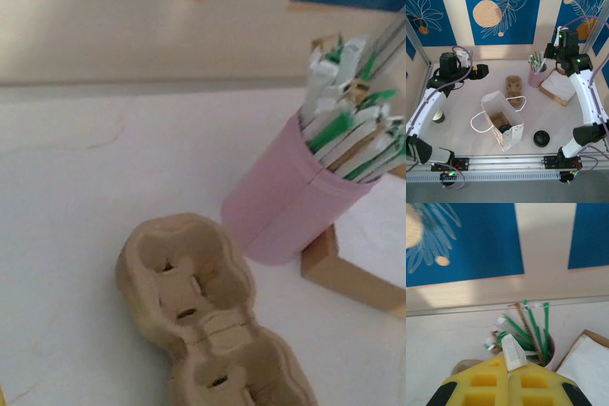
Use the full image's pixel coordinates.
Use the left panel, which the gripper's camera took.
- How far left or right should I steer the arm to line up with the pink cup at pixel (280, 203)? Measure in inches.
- right: 1.4 in
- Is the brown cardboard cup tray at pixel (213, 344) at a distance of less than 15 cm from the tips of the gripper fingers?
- no
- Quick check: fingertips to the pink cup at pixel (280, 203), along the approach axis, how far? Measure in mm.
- approx. 363 mm
